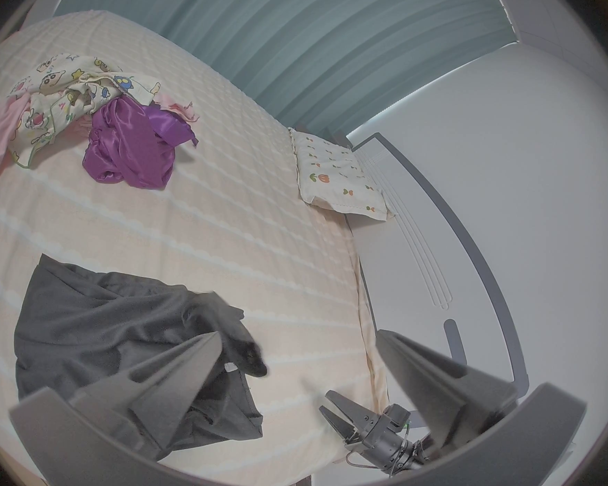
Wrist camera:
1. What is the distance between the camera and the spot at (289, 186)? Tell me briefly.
0.626 meters, roughly.
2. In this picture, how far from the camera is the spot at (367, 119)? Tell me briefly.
The depth is 1.314 meters.
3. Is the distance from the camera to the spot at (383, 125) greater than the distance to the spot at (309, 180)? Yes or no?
Yes
